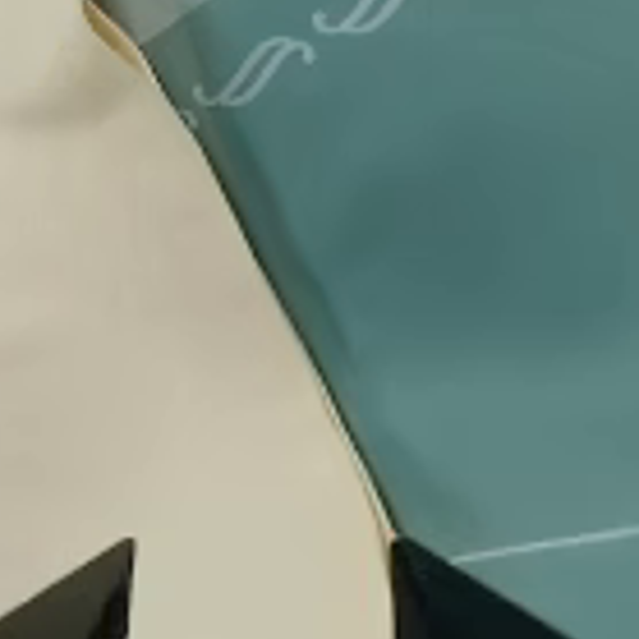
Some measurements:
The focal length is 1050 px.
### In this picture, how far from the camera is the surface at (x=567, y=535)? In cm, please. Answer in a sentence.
The range from the camera to the surface at (x=567, y=535) is 22.3 cm.

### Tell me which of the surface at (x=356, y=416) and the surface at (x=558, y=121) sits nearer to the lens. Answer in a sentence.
Measured from the camera, the closer of the surface at (x=356, y=416) and the surface at (x=558, y=121) is the surface at (x=558, y=121).

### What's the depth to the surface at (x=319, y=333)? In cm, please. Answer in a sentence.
Measured from the camera, the surface at (x=319, y=333) is 24.2 cm away.

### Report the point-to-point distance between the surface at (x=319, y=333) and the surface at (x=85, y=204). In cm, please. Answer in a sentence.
The real-world distance between the surface at (x=319, y=333) and the surface at (x=85, y=204) is approximately 7.2 cm.

